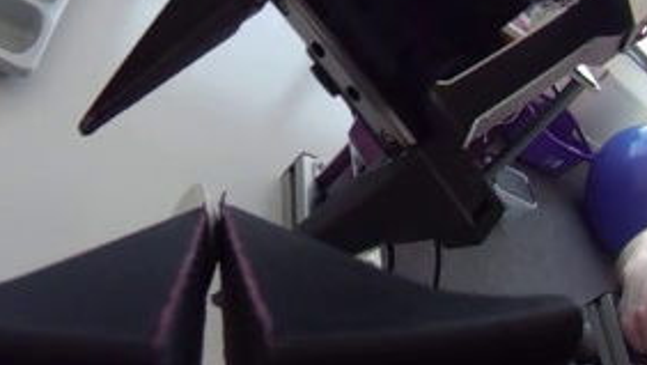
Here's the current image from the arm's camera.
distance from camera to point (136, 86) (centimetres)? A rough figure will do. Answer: 15 centimetres.
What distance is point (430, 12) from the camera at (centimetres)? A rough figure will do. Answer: Somewhere near 16 centimetres.
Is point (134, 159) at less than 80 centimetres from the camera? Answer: yes
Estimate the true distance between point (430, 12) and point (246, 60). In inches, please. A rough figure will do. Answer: roughly 18 inches
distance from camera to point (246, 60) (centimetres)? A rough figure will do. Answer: Its depth is about 60 centimetres.
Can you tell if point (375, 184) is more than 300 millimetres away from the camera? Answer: no
